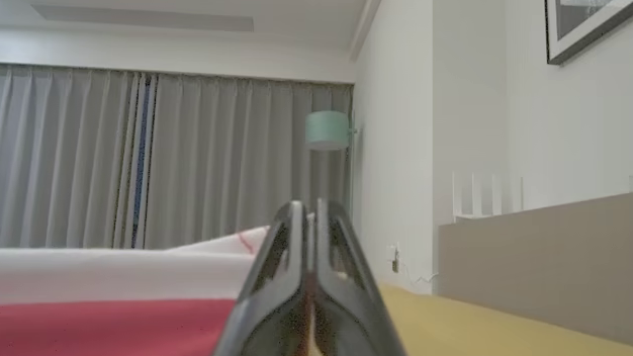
measured distance the spot at pixel (572, 340) to the spot at pixel (603, 160) (feet) ... 2.6
measured distance the spot at pixel (335, 16) to the spot at pixel (198, 207) (feet) ... 5.4
measured distance the spot at pixel (465, 94) to the spot at pixel (382, 1) (feet) ... 4.0
the spot at pixel (603, 160) depth estimate (feet) ... 4.1
nearest pick (the spot at pixel (335, 16), the spot at pixel (382, 1)) ... spot at pixel (382, 1)
lens-to-spot at pixel (619, 40) distance (feet) ... 4.0
nearer to lens (the spot at pixel (465, 94) / the spot at pixel (572, 340)) ... spot at pixel (572, 340)
